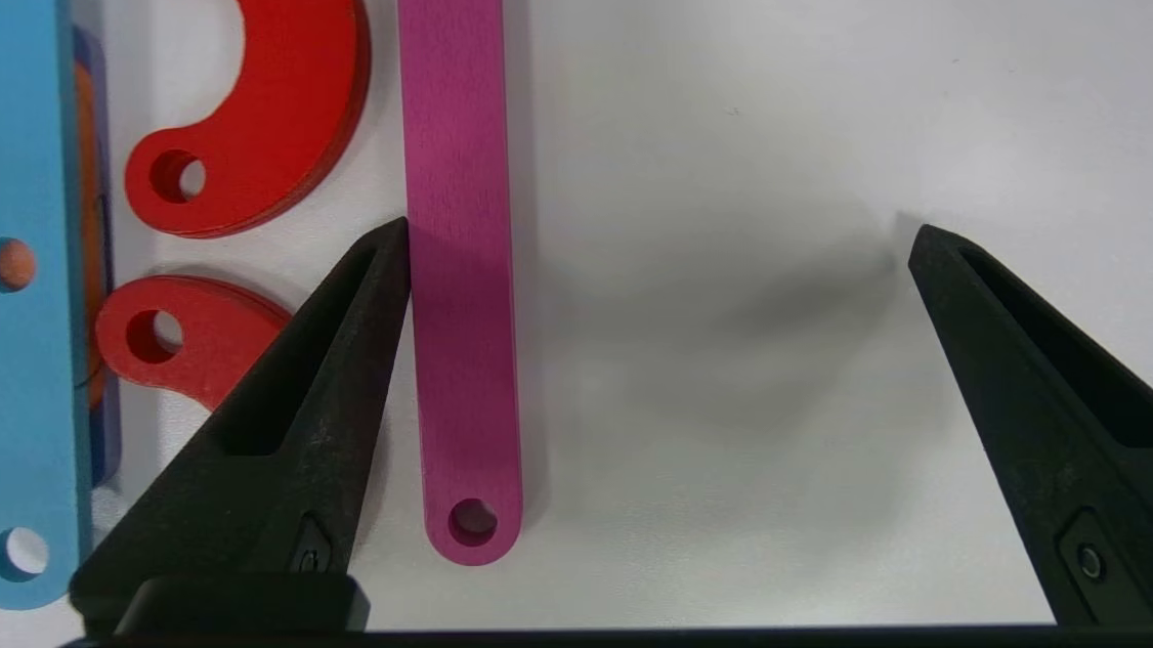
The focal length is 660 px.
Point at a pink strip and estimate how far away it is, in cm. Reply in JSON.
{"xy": [460, 217], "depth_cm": 11.0}
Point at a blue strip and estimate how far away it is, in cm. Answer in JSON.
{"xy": [19, 260], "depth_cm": 11.4}
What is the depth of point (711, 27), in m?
0.122
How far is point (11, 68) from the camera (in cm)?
10.7
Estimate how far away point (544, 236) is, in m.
0.122
